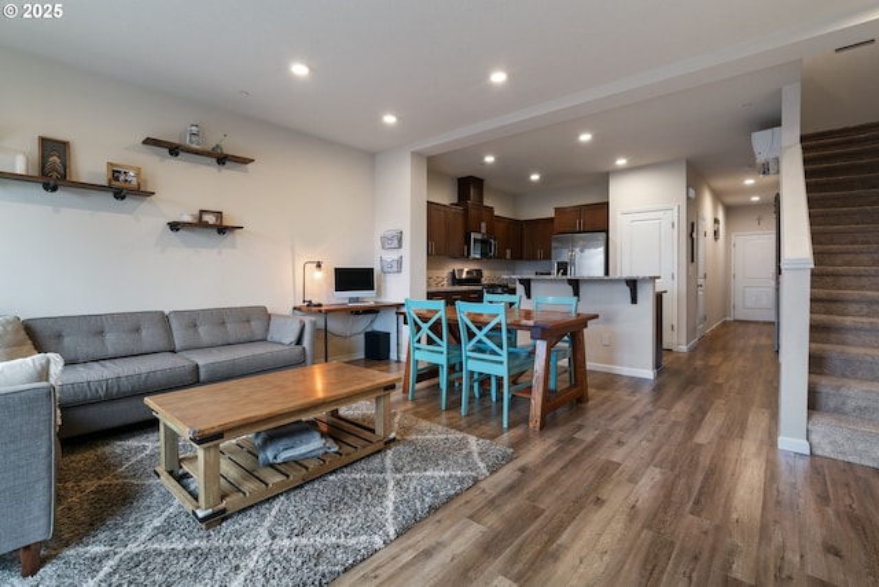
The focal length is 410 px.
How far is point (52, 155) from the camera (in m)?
3.102
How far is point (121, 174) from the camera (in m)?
3.404
